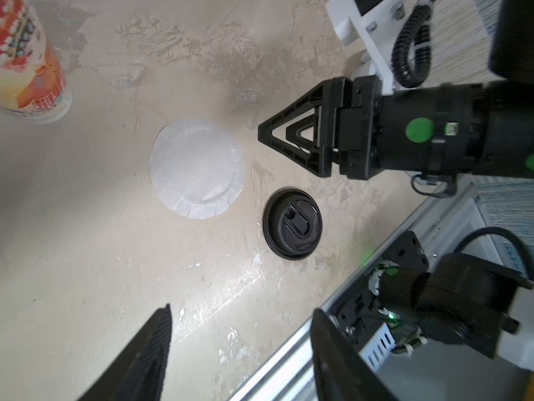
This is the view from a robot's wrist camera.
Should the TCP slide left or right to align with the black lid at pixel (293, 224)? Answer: My answer: right.
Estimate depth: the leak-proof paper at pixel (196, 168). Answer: Maybe 29.0cm.
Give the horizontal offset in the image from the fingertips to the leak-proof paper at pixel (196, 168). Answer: Around 5.4cm to the left.
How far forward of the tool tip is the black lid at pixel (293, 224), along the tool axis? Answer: Looks like 19.8cm.
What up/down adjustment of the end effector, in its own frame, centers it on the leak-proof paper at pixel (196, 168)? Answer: Move the gripper 2.4cm down.
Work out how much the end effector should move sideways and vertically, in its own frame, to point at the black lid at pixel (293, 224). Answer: You'd move 6.8cm to the right and 9.5cm down.
